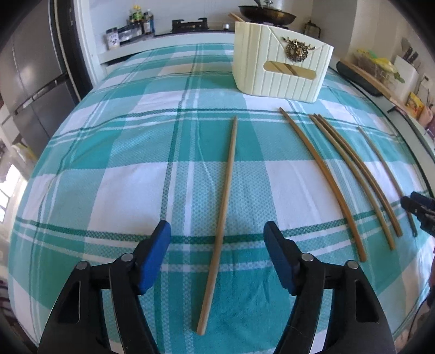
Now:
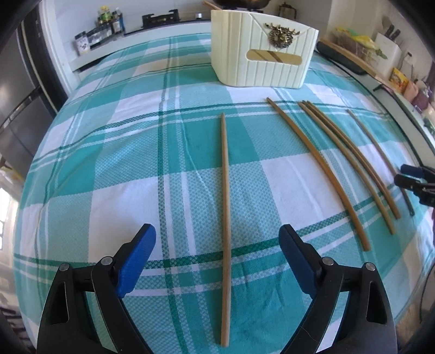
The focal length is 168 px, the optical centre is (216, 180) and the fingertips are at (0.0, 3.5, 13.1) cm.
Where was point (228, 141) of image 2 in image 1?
[236, 140]
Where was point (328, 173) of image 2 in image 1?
[330, 181]
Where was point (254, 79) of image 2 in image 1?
[270, 89]
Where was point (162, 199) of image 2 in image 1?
[168, 181]
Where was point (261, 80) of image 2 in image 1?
[276, 91]
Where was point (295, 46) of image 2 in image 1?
[310, 60]
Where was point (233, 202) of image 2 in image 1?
[233, 193]
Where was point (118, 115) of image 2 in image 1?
[140, 107]
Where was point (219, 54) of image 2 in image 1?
[239, 63]
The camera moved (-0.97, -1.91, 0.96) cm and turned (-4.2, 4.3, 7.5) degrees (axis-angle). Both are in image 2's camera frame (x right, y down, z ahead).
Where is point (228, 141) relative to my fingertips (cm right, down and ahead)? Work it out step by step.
In image 1: (236, 140)
Lens distortion: small
Without the rotation = (236, 140) rotated by (4.2, -4.3, -7.5) degrees = (217, 125)
Disparity in y = 125 − 141 = -16 px
Pixels from centre = 125 − 180 = -55 px
Depth = (focal length × move down − pixels from centre × move ahead) ÷ disparity = (168 × (-1.91) − (-55) × 0.96) ÷ (-16) = (-320.88 − (-52.8)) ÷ (-16) = -268.08 ÷ (-16) = 16.8 cm
Right of the camera = (x − centre x) × depth ÷ focal length = (228 − 216) × 16.8 ÷ 168 = 1.2 cm
Down from the camera = (y − centre y) × depth ÷ focal length = (141 − 180) × 16.8 ÷ 168 = -3.9 cm
Offset = (right, down, depth) − fingertips = (1.2, -3.9, 16.8) − (0.0, 3.5, 13.1) = (1.2, -7.4, 3.7) cm
Is that point where the fingertips would close? no
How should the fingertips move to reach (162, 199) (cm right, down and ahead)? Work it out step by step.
In image 1: (168, 181)
Lens distortion: small
Without the rotation = (168, 181) rotated by (4.2, -4.3, -7.5) degrees = (154, 176)
Disparity in y = 176 − 199 = -23 px
Pixels from centre = 176 − 180 = -4 px
Depth = (focal length × move down − pixels from centre × move ahead) ÷ disparity = (168 × (-1.91) − (-4) × 0.96) ÷ (-23) = (-320.88 − (-3.84)) ÷ (-23) = -317.04 ÷ (-23) = 13.8 cm
Right of the camera ≈ -4.6 cm
Down from the camera ≈ 1.6 cm
Offset = (right, down, depth) − fingertips = (-4.6, 1.6, 13.8) − (0.0, 3.5, 13.1) = (-4.6, -1.9, 0.7) cm
Is that point where the fingertips would close? maybe
